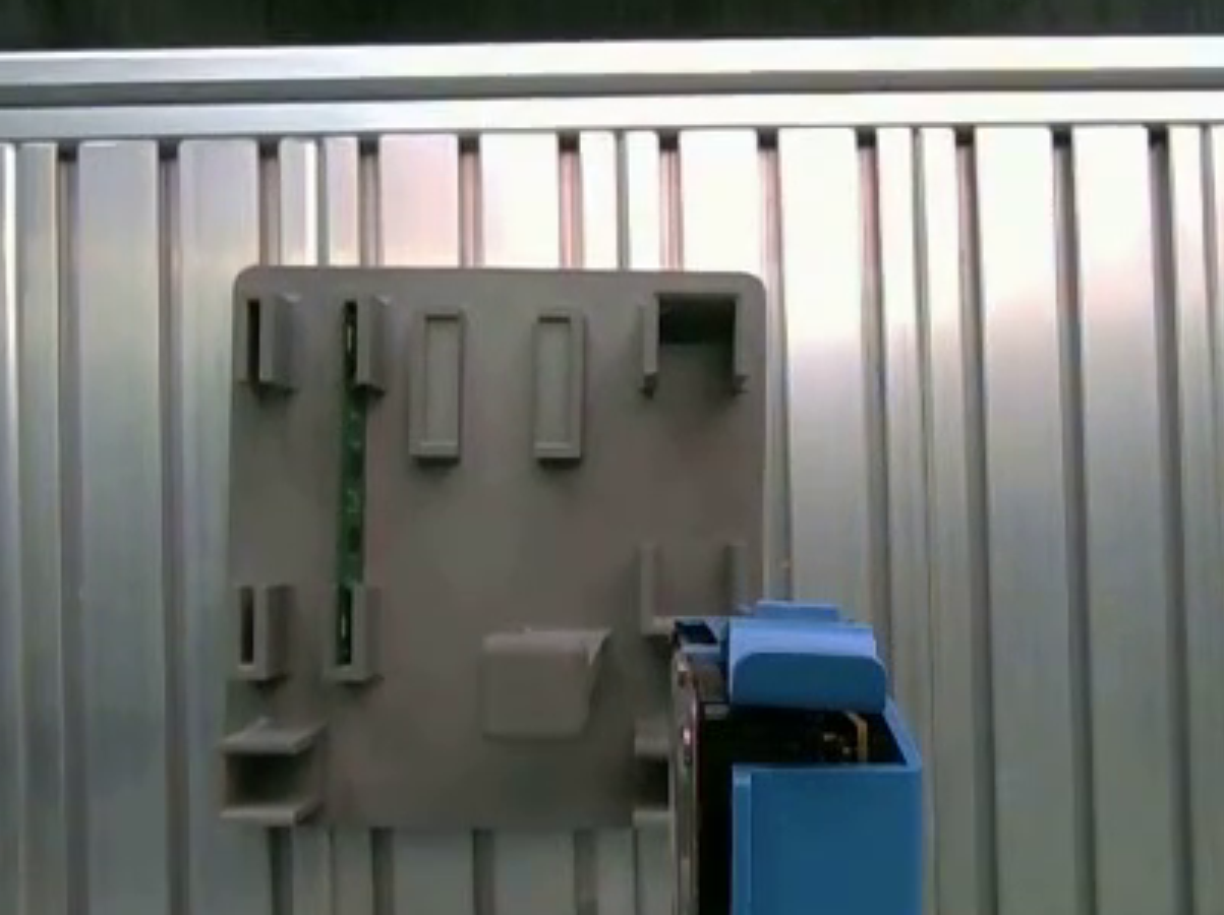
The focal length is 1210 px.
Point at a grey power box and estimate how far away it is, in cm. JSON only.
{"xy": [496, 474], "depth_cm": 46.4}
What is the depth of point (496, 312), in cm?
46.5
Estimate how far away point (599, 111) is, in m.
0.477
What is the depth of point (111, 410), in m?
0.470
